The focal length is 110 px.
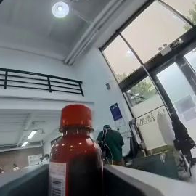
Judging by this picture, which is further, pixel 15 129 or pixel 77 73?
pixel 77 73

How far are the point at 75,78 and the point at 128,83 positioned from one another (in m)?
1.98

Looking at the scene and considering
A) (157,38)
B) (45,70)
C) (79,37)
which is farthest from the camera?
(79,37)

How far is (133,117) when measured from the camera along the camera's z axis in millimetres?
2962

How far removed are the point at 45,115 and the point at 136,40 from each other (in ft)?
11.38

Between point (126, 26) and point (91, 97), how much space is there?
2682 mm

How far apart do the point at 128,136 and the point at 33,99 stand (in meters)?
2.52

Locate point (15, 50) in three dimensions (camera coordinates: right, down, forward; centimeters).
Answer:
(-271.3, -172.0, 295.6)

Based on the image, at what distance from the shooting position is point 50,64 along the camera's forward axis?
365.9 cm

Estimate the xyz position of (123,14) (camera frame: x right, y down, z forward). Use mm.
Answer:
(893, -2638, 3090)

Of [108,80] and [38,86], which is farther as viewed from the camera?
[108,80]

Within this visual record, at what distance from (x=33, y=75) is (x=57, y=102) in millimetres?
1158

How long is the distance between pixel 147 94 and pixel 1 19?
5.35m

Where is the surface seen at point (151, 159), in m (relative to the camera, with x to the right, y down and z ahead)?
(1.081, 1.138, 1.862)

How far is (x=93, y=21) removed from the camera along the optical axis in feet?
10.82

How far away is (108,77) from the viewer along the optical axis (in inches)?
131.66

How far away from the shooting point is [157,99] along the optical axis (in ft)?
8.70

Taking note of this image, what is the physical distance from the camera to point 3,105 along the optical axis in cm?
174.0

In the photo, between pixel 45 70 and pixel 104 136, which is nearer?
pixel 104 136

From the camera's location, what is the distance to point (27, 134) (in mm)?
3700

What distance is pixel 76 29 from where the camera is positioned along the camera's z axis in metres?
4.11

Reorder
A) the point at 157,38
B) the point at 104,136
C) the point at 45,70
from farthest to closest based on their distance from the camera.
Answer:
the point at 45,70 > the point at 157,38 > the point at 104,136

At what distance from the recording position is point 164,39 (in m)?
2.58
